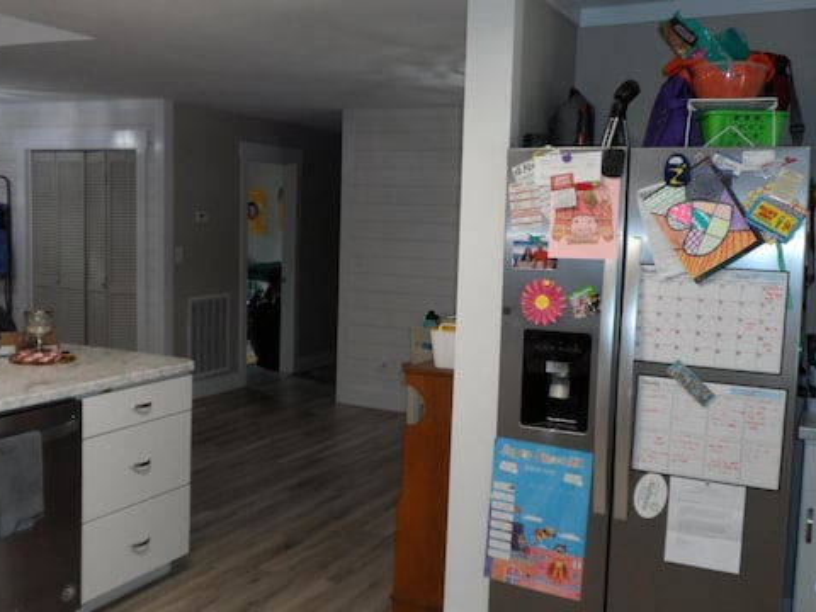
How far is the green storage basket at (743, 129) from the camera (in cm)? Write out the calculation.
Edges: (699, 128), (785, 128)
Physical size ≈ 25.8 cm
Apparent size = 785 - 699 = 86 px
Focal length ≈ 890 px
Depth = focal length * physical size / apparent size = 890 * 25.8 / 86 = 267.0 cm
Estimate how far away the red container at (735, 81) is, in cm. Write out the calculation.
Edges: (690, 81), (770, 77)
Physical size ≈ 24.8 cm
Apparent size = sqrt((770 - 690)^2 + (81 - 77)^2) = 80 px
Depth = focal length * physical size / apparent size = 890 * 24.8 / 80 = 275.9 cm
